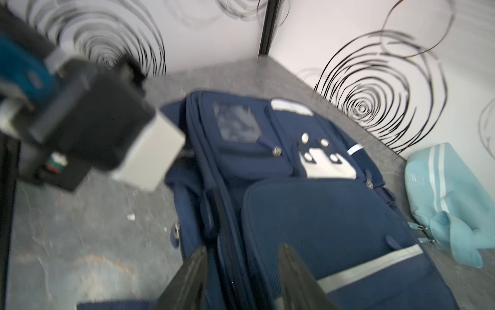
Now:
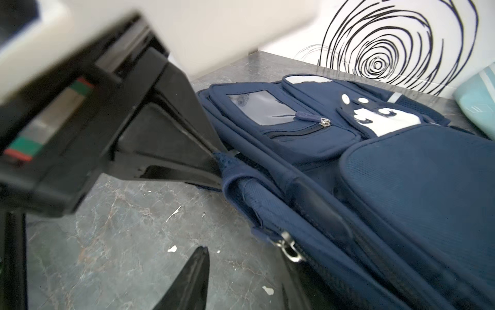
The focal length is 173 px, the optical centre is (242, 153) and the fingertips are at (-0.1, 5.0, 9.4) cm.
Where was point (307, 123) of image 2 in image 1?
[263, 147]
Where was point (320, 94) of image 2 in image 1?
[291, 126]
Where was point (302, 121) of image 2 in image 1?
[260, 144]
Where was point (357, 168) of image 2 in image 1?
[257, 196]
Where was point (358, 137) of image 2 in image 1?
[290, 172]
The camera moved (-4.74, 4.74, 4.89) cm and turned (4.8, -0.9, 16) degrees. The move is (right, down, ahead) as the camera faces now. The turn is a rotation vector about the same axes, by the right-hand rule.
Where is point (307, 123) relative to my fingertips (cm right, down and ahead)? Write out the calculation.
Same point in image 1: (263, 147)
Lens distortion: small
Without the rotation = (263, 147) rotated by (-4.8, 0.9, -16) degrees = (265, 155)
Disparity in x = 265 − 307 = -42 px
Pixels from centre = 265 − 242 = 23 px
Depth = (focal length × move right − pixels from centre × move ahead) ÷ disparity = (173 × (-4.74) − 23 × 4.89) ÷ (-42) = (-820.02 − 112.47) ÷ (-42) = -932.49 ÷ (-42) = 22.2 cm
Right of the camera ≈ 8.4 cm
Down from the camera ≈ -3.7 cm
Offset = (right, down, depth) − fingertips = (8.4, -3.7, 22.2) − (-0.1, 5.0, 9.4) = (8.5, -8.7, 12.8) cm
If I closed now, would that point be between the fingertips? no
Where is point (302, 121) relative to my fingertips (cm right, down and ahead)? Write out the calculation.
Same point in image 1: (260, 144)
Lens distortion: small
Without the rotation = (260, 144) rotated by (-4.8, 0.9, -16) degrees = (262, 153)
Disparity in x = 262 − 302 = -40 px
Pixels from centre = 262 − 242 = 20 px
Depth = (focal length × move right − pixels from centre × move ahead) ÷ disparity = (173 × (-4.74) − 20 × 4.89) ÷ (-40) = (-820.02 − 97.8) ÷ (-40) = -917.82 ÷ (-40) = 22.9 cm
Right of the camera = (x − centre x) × depth ÷ focal length = (302 − 242) × 22.9 ÷ 173 = 7.9 cm
Down from the camera = (y − centre y) × depth ÷ focal length = (121 − 153) × 22.9 ÷ 173 = -4.2 cm
Offset = (right, down, depth) − fingertips = (7.9, -4.2, 22.9) − (-0.1, 5.0, 9.4) = (8.0, -9.2, 13.5) cm
If I closed now, would that point be between the fingertips? no
